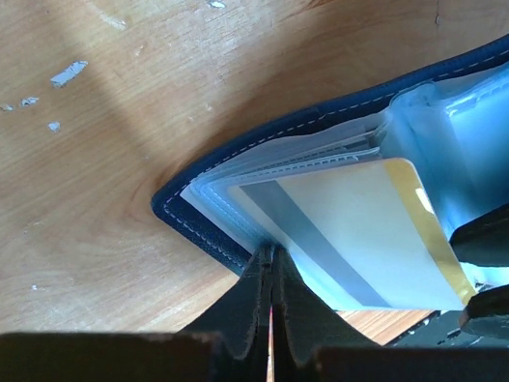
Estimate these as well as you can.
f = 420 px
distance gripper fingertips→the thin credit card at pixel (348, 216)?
0.045 meters

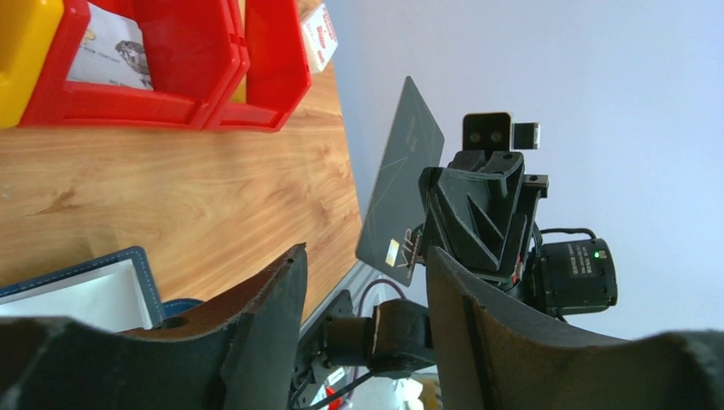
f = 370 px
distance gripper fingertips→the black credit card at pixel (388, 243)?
0.014 meters

